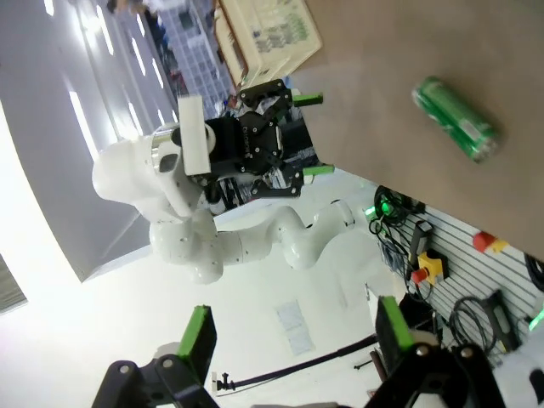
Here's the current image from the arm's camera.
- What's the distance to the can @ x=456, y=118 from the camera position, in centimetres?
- 32.6 cm
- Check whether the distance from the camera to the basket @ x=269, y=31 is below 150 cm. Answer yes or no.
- yes
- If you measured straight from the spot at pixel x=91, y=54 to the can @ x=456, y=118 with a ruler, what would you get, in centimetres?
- 447.6 cm
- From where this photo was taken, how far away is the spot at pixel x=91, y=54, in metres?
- 3.282 m
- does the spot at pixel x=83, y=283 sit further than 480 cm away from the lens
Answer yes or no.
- no
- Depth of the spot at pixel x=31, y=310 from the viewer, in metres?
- 1.918 m
